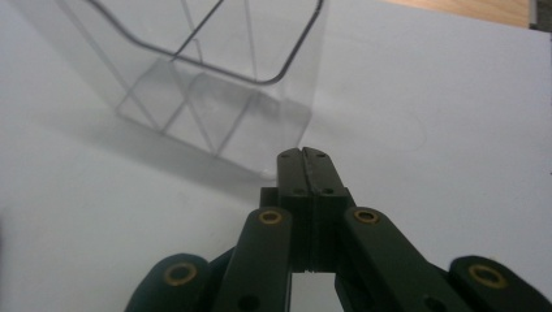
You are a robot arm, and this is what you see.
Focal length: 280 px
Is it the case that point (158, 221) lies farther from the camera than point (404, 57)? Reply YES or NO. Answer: NO
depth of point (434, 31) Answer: 22.5 centimetres
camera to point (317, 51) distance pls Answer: 21.6 centimetres
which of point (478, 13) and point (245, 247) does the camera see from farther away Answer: point (478, 13)
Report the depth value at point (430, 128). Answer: 18.5 centimetres
